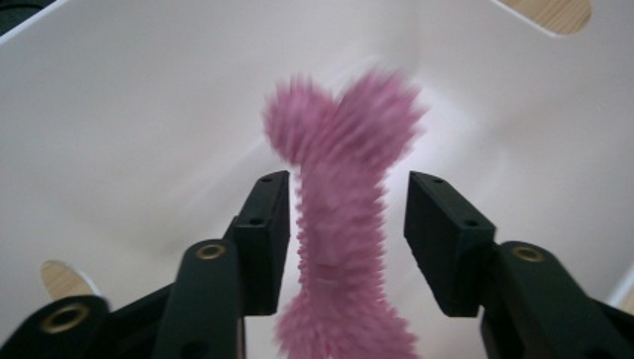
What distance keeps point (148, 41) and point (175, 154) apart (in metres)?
0.076

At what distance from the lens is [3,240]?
0.114 metres

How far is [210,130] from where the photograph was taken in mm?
212

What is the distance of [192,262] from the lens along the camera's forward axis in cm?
6.0

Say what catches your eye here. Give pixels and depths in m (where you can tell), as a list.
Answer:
- fuzzy pink bone-shaped toy (344, 127)
- white bin (135, 112): 0.164 m

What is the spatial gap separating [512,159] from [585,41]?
9.1 centimetres

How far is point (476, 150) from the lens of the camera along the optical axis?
0.243 m

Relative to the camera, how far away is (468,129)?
247 mm

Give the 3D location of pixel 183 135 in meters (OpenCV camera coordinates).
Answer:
(-0.082, -0.027, 0.198)

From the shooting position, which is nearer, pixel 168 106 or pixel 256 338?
pixel 168 106

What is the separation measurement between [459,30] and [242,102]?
0.493 ft

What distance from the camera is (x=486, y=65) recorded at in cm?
21.4

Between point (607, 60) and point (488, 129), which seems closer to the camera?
point (607, 60)

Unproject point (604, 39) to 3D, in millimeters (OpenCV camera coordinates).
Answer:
(139, -68, 156)

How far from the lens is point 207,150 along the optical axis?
223 mm

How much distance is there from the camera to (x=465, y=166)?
24.1cm

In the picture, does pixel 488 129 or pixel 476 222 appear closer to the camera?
pixel 476 222

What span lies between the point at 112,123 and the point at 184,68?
0.045 metres
